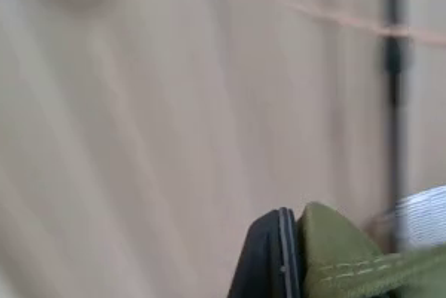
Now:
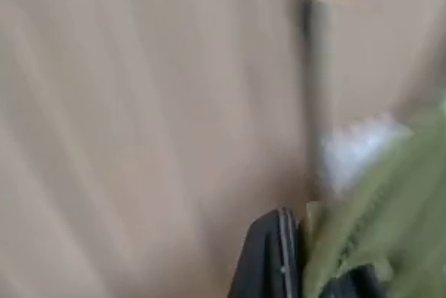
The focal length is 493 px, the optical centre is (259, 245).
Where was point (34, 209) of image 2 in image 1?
[106, 241]
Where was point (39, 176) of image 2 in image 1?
[114, 210]
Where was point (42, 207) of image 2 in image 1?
[113, 240]
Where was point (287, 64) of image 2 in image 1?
[373, 115]
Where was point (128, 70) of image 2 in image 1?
[211, 112]
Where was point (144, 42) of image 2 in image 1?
[230, 86]
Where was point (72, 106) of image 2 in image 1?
[153, 144]
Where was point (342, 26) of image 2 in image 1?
[434, 79]
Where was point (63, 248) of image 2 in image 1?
[129, 282]
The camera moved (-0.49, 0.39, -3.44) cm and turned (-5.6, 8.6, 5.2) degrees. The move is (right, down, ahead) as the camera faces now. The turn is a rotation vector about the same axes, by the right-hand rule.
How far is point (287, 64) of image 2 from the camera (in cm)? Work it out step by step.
Same point in image 1: (373, 115)
Lens distortion: small
With the camera's turn undone = (373, 115) rotated by (5.6, -8.6, -5.2) degrees = (285, 59)
Parallax in y = 59 - 64 = -5 px, too small to triangulate
Depth by eye ≈ 91.9 cm
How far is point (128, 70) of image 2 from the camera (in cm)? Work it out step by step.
Same point in image 1: (211, 112)
Lens distortion: small
With the camera's turn undone = (211, 112) rotated by (5.6, -8.6, -5.2) degrees = (117, 63)
Parallax in x = 117 - 128 = -11 px
Pixels from centre = 117 - 259 = -142 px
Depth = (focal length · move right - pixels from centre · move ahead) / parallax = (493 · (-0.49) - (-142) · (-3.44)) / (-11) = (-241.57 - 488.48) / (-11) = -730.05 / (-11) = 66.4 cm
